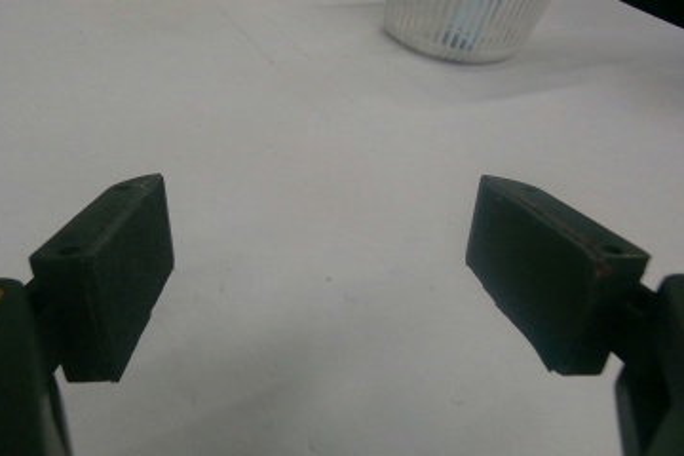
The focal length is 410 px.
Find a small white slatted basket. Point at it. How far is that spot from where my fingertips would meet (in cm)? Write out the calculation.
Where the fingertips would meet: pixel (318, 210), depth ≈ 10.8 cm
Small white slatted basket: pixel (460, 31), depth ≈ 30.5 cm
Forward = object depth − fingertip depth = 30.5 − 10.8 = 19.7 cm
Right of the fingertips ≈ 11.4 cm
Down from the fingertips ≈ -14.2 cm
Straight-line distance = √(forward² + right² + down²) = √(19.7² + 11.4² + (-14.2)²) = 26.8 cm
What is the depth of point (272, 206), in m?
0.19
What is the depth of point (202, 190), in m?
0.19
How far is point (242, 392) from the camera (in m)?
0.13
